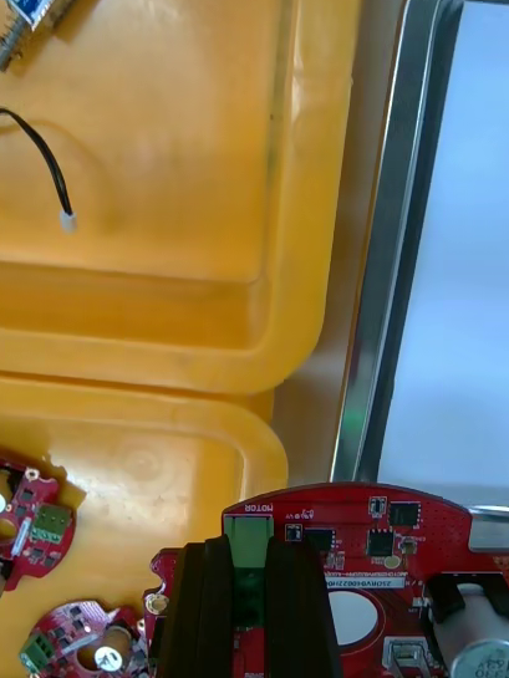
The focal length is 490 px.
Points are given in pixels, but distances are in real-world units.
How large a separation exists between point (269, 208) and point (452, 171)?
0.073 metres

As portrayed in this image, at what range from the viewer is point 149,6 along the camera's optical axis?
175 millimetres

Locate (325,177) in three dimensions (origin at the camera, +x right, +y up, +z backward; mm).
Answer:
(19, 44, -131)

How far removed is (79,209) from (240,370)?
107 millimetres

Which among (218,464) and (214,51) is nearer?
(214,51)

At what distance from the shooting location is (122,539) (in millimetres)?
262

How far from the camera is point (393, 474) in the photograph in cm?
23.5

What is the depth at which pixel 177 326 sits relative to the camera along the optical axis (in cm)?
16.5

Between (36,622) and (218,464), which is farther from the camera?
(36,622)

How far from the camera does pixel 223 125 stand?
0.617 ft

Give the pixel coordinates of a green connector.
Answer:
(249,536)

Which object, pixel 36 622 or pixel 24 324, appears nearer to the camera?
pixel 24 324

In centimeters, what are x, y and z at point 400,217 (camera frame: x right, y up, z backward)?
(5.8, 4.8, -19.3)

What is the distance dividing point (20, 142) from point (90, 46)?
0.047 metres

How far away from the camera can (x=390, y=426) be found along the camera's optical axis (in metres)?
0.227

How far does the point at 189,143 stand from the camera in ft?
0.628

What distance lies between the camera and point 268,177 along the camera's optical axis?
194 millimetres

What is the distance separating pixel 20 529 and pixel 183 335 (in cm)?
17.2
